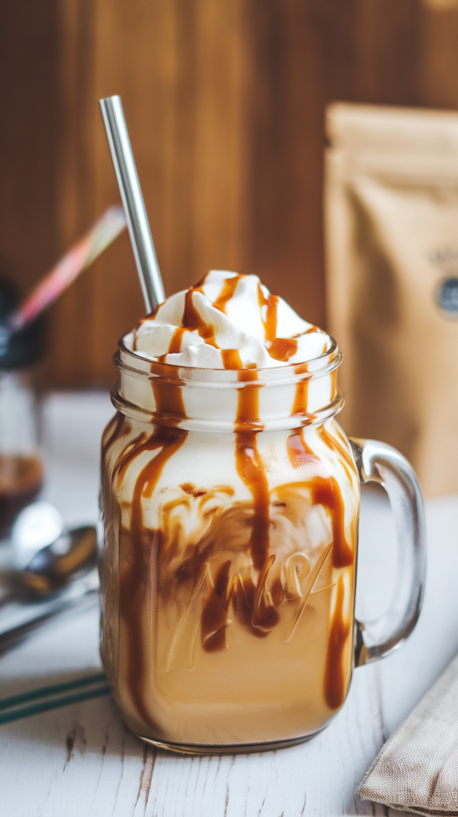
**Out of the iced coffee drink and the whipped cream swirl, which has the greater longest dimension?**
The iced coffee drink.

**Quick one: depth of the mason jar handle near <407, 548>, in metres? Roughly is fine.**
0.40 metres.

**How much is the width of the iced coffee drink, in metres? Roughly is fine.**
0.08 metres.

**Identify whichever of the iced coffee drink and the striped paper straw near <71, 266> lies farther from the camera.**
The striped paper straw.

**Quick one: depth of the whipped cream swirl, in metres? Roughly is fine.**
0.37 metres.

